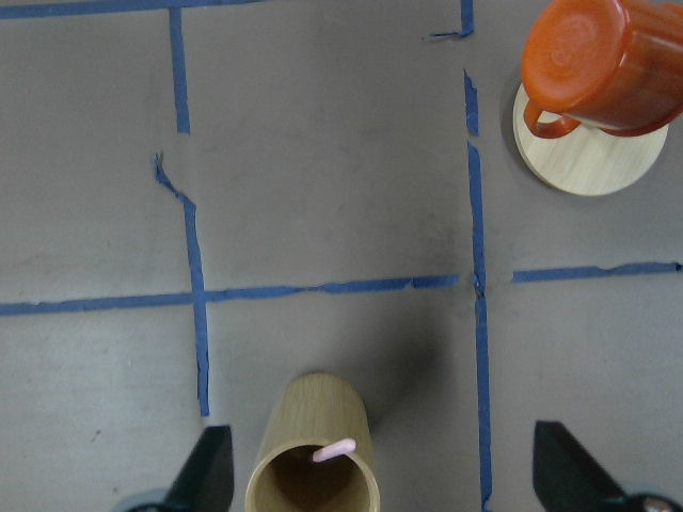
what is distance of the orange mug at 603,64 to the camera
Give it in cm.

Looks like 24.8 centimetres.

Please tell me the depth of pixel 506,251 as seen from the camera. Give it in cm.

Pixel 506,251 sits about 41.8 centimetres away.

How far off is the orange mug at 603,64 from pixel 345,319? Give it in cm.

Straight line: 26.3 centimetres.

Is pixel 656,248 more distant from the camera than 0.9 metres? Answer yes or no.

no

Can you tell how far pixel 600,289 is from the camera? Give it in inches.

About 16.6 inches.

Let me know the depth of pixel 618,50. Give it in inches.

Pixel 618,50 sits about 9.6 inches away.

